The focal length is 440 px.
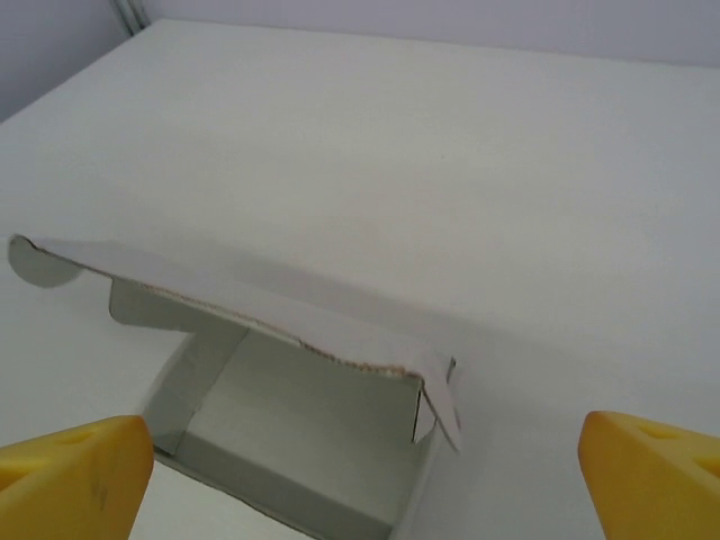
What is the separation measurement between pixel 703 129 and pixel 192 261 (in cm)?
45.1

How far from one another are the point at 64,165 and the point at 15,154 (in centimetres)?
8.1

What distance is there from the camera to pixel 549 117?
41.6cm

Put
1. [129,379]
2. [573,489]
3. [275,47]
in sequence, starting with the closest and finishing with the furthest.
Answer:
1. [573,489]
2. [129,379]
3. [275,47]

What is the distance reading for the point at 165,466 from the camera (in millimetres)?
255

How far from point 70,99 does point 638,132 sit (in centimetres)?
65.2

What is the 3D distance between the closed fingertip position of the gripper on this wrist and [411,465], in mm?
165

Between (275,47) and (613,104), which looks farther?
(275,47)

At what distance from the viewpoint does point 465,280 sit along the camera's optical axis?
1.022 ft

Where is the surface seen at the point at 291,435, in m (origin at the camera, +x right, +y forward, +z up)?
(-0.041, 0.257, -0.098)

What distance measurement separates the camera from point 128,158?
460 mm

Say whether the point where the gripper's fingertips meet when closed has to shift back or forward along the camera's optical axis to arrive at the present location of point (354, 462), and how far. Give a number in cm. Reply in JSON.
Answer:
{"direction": "forward", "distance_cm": 15.0}

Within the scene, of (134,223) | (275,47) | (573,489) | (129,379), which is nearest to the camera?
(573,489)

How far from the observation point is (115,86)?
0.567 metres

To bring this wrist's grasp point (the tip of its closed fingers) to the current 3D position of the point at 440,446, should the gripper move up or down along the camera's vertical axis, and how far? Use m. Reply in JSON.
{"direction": "down", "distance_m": 0.063}

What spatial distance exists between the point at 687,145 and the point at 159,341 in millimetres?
453

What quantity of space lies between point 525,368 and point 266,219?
0.235m

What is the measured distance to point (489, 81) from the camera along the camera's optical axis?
0.468m

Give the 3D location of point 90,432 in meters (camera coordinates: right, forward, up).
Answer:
(-0.052, 0.082, -0.031)

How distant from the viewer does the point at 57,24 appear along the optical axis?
0.626 meters

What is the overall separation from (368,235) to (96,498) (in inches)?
11.23

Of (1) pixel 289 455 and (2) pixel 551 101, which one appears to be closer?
(1) pixel 289 455

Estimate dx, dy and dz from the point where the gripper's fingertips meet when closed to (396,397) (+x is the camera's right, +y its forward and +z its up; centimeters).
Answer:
(2.0, 17.1, -4.2)

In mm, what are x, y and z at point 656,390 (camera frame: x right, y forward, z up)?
(167, 248, -69)

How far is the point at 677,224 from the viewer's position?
1.047 ft

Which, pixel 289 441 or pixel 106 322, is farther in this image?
pixel 106 322

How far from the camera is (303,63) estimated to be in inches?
21.39
